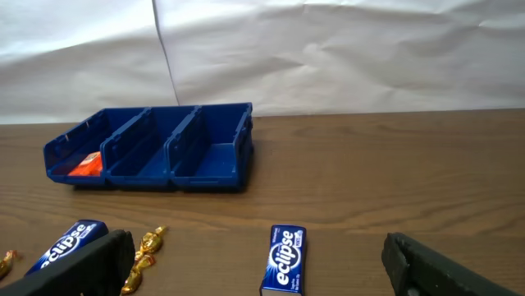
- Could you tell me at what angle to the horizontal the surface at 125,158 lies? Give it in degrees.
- 82 deg.
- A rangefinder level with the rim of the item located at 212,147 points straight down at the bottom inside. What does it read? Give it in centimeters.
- 7.8 cm.
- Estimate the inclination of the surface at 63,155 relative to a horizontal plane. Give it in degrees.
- 88 deg.
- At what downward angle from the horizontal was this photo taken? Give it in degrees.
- 30 deg.
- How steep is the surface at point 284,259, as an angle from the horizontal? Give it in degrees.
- 1 deg.
